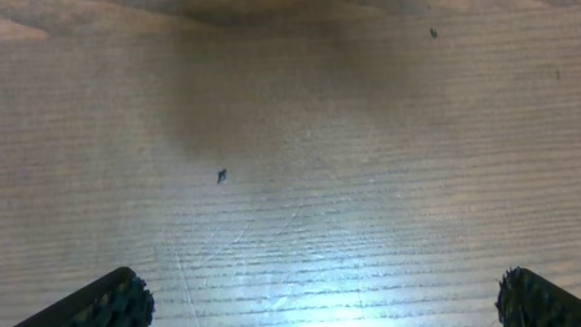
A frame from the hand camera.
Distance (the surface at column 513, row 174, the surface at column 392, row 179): 7cm
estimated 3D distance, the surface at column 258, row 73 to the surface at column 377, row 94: 6cm
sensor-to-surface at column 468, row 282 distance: 21cm
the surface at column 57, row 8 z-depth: 19cm
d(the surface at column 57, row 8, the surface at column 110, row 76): 4cm
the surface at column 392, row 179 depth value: 21cm
